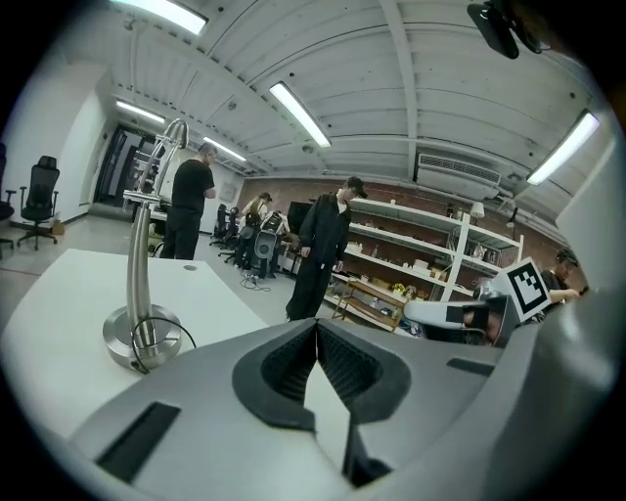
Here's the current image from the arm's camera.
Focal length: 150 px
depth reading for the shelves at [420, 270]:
186 centimeters
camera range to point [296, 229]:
316 centimeters
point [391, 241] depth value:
230 centimeters
